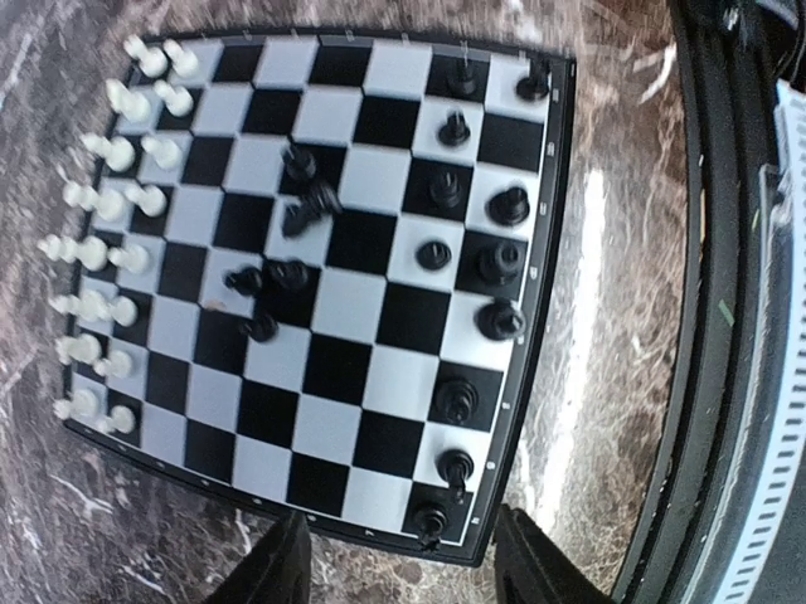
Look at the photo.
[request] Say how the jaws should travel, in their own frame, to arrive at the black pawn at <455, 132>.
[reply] right 0.026 m; up 0.083 m; forward 0.145 m
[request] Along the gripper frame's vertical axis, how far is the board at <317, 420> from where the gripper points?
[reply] down 0.050 m
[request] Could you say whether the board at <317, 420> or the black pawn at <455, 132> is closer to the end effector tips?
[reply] board
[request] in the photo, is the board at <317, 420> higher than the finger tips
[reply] yes
